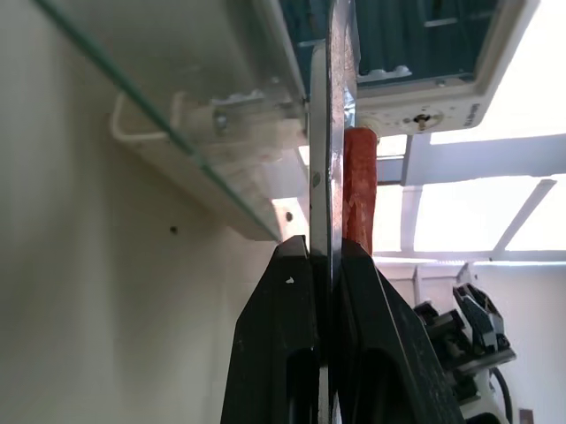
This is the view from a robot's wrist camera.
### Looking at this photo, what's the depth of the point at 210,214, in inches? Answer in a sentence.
It's 7.9 inches away.

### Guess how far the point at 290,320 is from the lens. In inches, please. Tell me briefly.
Roughly 2.5 inches.

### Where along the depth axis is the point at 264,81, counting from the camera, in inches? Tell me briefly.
Approximately 11.0 inches.

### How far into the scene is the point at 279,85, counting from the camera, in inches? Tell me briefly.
Looks like 11.4 inches.

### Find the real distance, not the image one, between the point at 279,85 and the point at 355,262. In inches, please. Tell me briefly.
About 9.7 inches apart.

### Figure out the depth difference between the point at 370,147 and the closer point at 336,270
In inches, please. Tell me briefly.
Something like 2.3 inches.

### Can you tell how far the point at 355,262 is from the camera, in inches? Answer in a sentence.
The depth is 2.9 inches.

